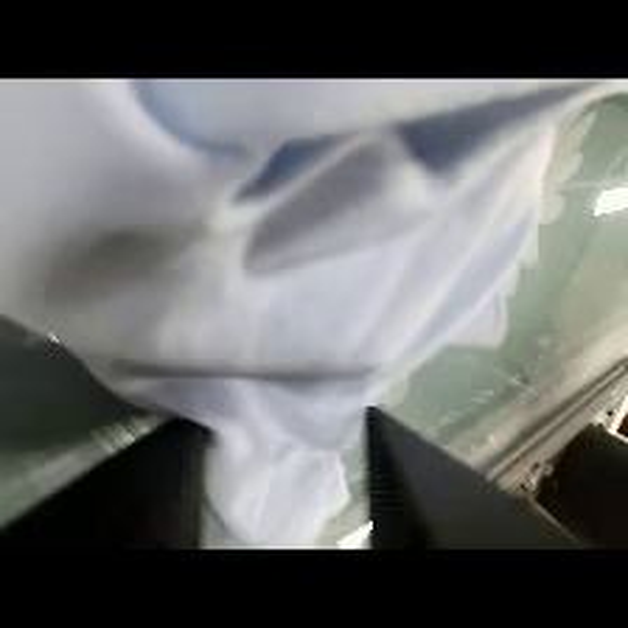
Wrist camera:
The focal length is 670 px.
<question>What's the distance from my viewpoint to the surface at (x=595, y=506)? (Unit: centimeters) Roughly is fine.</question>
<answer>45 centimeters</answer>
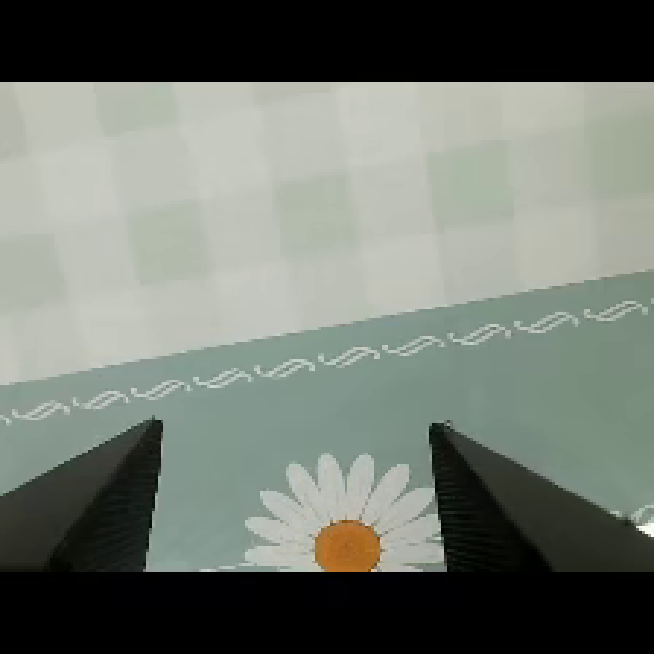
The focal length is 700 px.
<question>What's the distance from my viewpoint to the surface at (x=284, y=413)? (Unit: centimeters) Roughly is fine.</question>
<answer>39 centimeters</answer>
